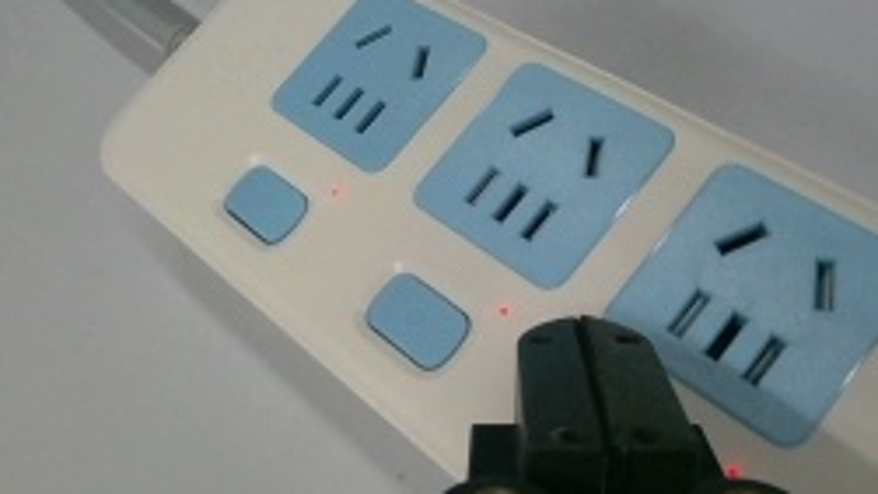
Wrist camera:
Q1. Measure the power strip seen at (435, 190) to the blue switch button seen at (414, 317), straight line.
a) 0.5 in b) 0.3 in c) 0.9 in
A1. c

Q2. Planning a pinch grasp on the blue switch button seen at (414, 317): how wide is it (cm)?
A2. 1.1 cm.

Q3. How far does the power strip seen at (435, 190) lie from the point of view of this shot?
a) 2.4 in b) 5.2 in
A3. b

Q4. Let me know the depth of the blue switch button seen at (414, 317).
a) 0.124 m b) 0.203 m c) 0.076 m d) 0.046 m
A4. a

